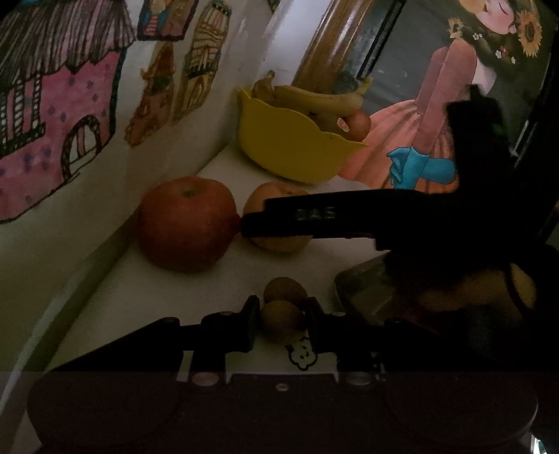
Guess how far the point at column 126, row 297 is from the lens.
137 mm
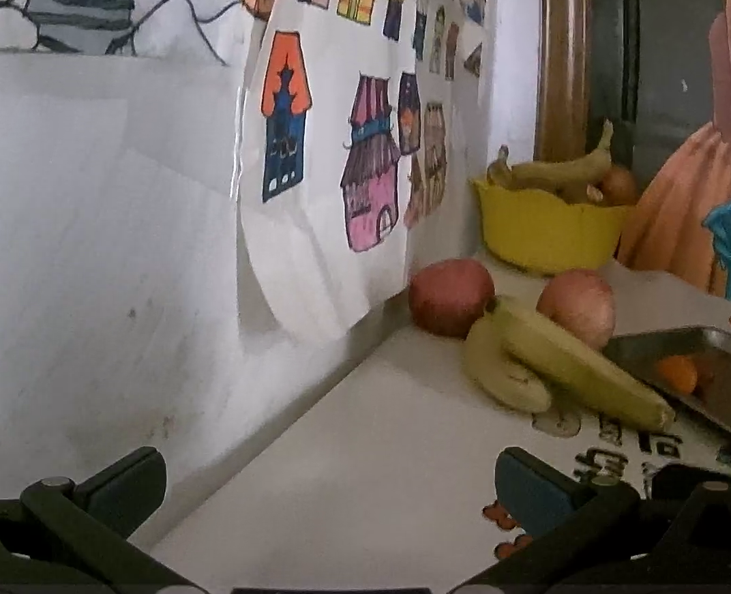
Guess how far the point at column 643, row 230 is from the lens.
864 mm
